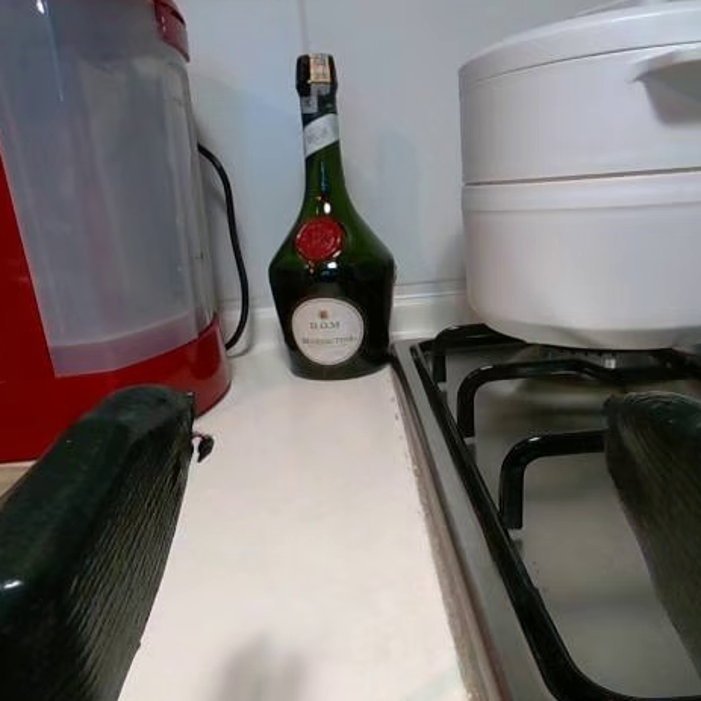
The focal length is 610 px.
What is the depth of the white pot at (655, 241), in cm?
33.5
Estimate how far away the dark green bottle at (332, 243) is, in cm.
46.1
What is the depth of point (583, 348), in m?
0.360
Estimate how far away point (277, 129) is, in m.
0.540
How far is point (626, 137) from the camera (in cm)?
31.1
